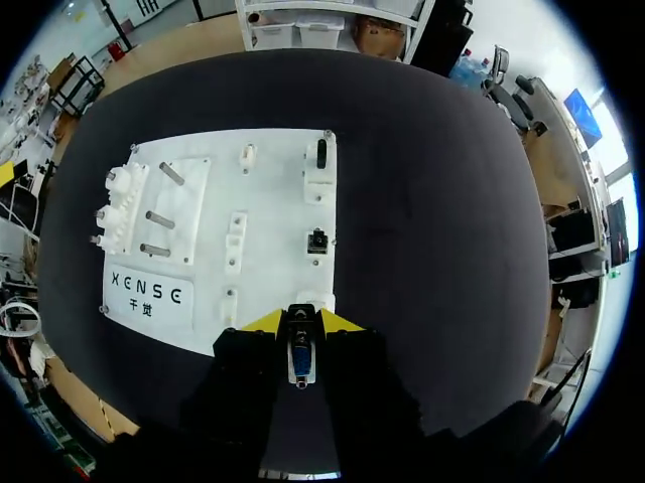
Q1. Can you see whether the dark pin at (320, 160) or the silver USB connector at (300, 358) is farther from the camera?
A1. The dark pin

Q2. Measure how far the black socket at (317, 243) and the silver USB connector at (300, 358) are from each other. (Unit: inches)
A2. 4.0 inches

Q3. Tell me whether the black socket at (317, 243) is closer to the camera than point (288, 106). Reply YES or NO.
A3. YES

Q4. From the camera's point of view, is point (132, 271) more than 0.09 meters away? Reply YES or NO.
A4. YES

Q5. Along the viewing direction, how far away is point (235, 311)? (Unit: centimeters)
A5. 18.5 centimeters

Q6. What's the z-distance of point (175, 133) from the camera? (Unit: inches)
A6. 9.1 inches

